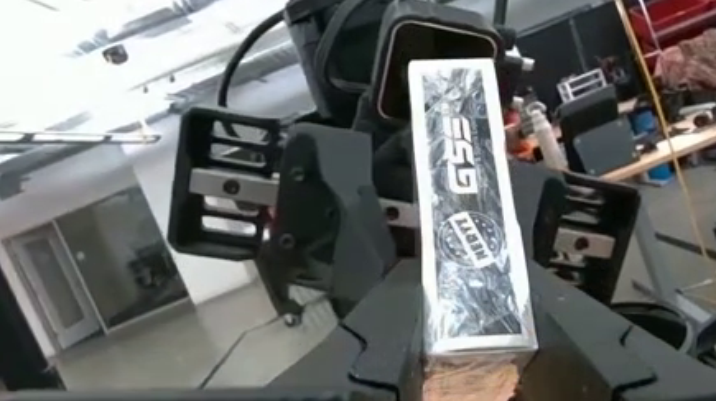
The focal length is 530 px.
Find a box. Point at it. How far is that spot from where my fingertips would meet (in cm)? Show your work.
Where the fingertips would meet: pixel (465, 281), depth ≈ 10.9 cm
Box: pixel (479, 334), depth ≈ 8.9 cm
Forward = object depth - fingertip depth = 8.9 - 10.9 = -2.0 cm
Right of the fingertips ≈ 0.1 cm
Down from the fingertips ≈ 0.6 cm
Total distance = √(forward² + right² + down²) = √((-2.0)² + 0.1² + 0.6²) = 2.1 cm
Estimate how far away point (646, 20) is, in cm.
389.4
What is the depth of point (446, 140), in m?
0.11
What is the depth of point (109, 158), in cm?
486.6
